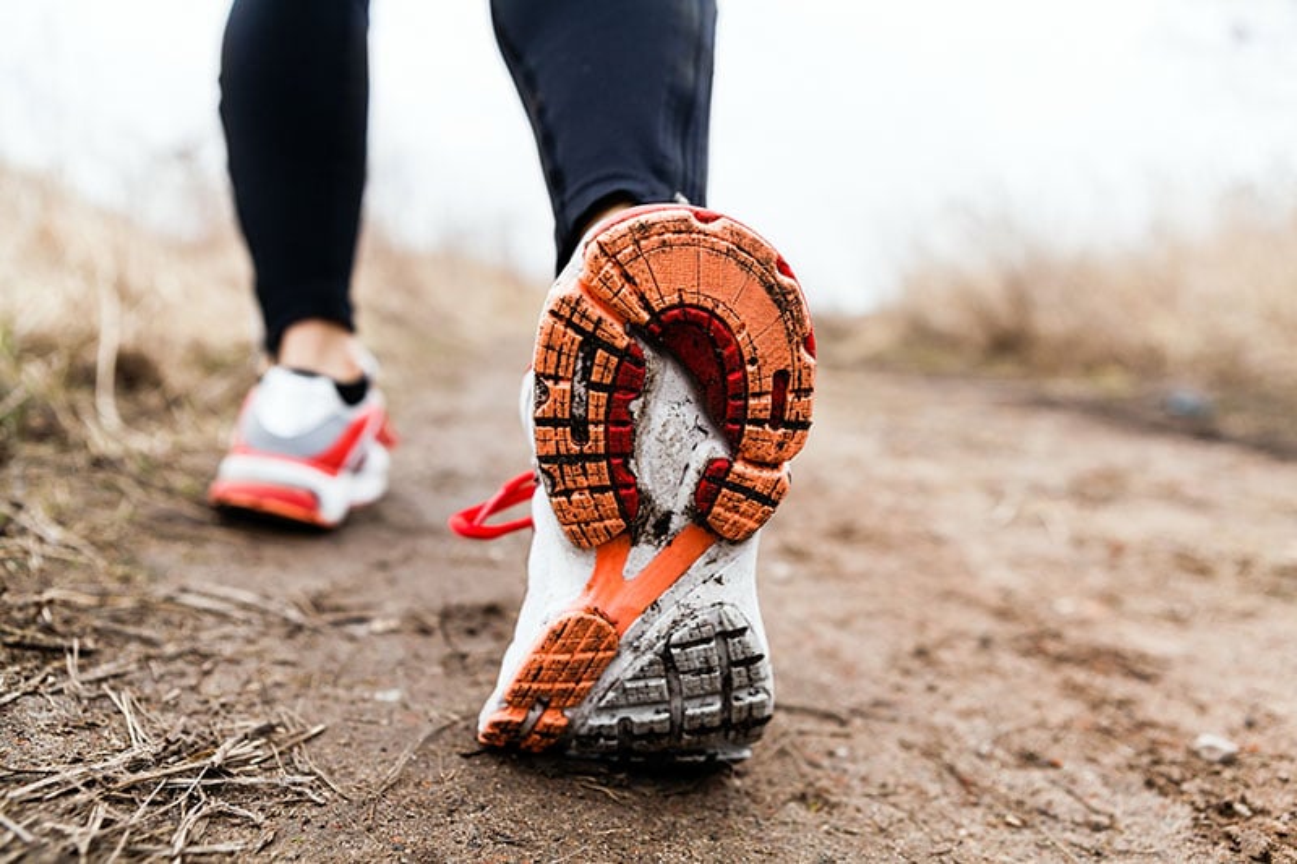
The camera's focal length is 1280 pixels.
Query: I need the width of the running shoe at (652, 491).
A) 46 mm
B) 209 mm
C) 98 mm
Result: C
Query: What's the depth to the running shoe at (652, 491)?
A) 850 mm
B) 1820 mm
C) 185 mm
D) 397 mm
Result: D
